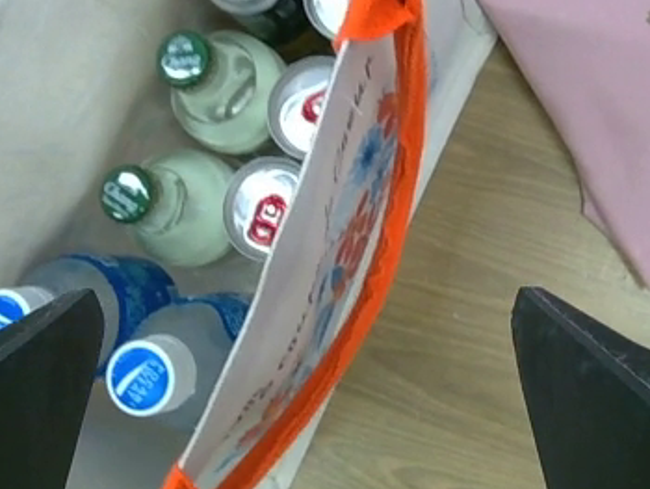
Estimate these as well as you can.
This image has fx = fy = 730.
To bring the green-capped Chang bottle at (168, 199) within the gripper's grasp, should the gripper travel toward the camera image's left side? -> Yes.
As the camera sees it, are both 'the gripper isn't left of the Pocari Sweat bottle at (160, 376)' and 'the Pocari Sweat bottle at (160, 376) isn't right of the gripper' true? -> Yes.
